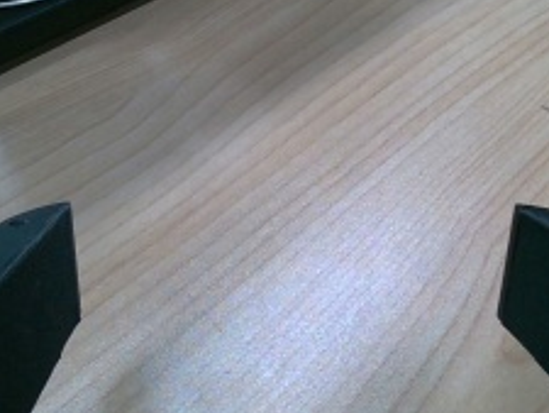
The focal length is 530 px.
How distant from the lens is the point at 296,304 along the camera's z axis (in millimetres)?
150

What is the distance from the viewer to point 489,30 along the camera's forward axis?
23.6 cm

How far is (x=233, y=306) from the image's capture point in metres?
0.149

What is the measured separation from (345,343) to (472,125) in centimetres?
10.0

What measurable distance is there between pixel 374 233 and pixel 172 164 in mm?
72

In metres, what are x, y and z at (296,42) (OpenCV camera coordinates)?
(0.009, -0.071, 0.230)

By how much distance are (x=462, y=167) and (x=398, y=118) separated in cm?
3.0

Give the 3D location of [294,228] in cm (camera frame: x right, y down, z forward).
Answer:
(0.6, 0.7, 16.7)

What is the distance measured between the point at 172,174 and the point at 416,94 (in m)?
0.099

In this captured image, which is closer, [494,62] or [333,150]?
[333,150]

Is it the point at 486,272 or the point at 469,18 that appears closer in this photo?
the point at 486,272

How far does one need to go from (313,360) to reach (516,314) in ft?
0.192

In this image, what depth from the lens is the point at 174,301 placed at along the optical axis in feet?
0.490

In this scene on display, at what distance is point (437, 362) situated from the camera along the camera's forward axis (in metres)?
0.140

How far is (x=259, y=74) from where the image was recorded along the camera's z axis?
216mm

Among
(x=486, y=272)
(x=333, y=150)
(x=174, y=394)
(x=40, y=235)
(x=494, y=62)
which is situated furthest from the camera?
(x=494, y=62)

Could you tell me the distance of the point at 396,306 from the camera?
0.150m

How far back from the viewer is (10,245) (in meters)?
0.078

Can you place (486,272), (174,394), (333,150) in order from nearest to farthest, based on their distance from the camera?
(174,394) → (486,272) → (333,150)

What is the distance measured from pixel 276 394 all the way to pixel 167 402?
2.7 cm

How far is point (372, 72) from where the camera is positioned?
21.7cm

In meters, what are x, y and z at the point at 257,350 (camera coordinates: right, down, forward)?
(-0.005, 0.038, 0.141)

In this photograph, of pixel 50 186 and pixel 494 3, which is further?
pixel 494 3
